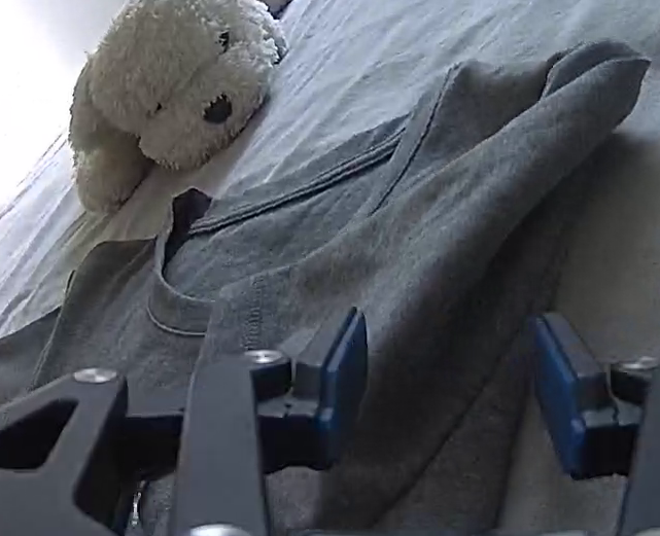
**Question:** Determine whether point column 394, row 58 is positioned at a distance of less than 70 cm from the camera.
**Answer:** Yes.

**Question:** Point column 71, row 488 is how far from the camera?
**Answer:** About 7.1 cm.

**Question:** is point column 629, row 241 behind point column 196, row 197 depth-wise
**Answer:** No.

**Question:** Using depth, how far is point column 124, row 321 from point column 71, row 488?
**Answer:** About 35.3 cm.

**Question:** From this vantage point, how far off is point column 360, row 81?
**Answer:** About 40.5 cm.

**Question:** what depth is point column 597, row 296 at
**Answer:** About 18.3 cm.

